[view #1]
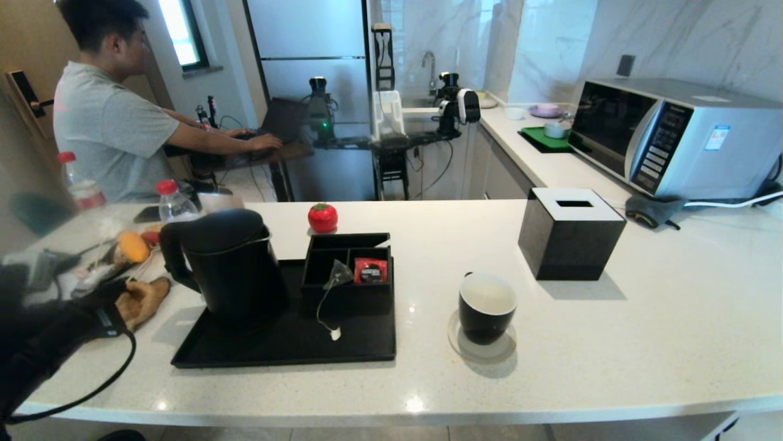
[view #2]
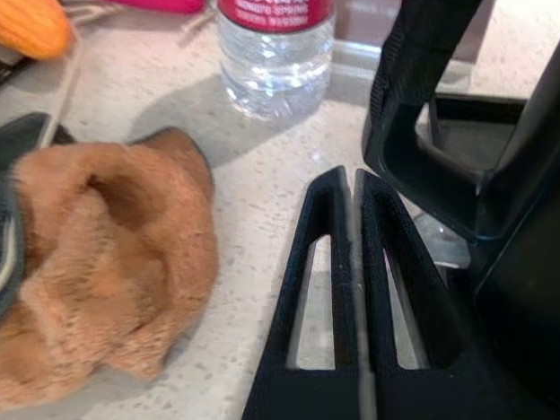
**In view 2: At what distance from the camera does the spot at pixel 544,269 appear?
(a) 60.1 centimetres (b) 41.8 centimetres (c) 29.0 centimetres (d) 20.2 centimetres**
d

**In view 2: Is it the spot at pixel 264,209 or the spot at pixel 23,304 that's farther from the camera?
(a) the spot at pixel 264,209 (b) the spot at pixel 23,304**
a

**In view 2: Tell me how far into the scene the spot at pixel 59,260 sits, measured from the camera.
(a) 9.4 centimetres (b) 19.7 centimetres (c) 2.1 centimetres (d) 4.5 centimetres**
b

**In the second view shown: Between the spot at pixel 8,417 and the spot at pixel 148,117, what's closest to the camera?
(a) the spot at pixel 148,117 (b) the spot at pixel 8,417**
b

